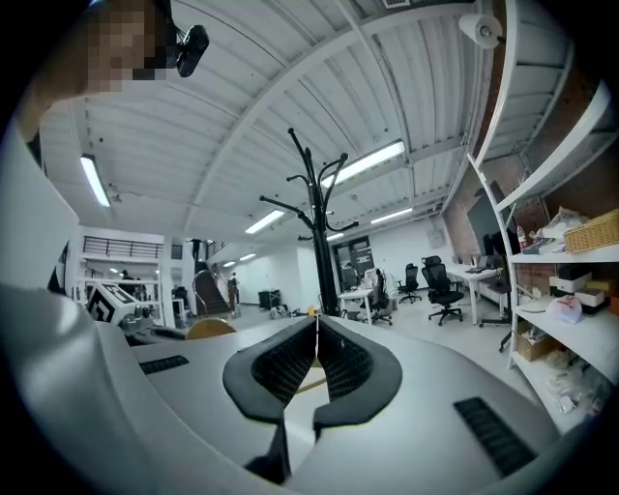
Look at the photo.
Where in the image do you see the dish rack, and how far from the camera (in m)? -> dish rack not visible
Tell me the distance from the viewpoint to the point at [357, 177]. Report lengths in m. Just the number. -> 2.52
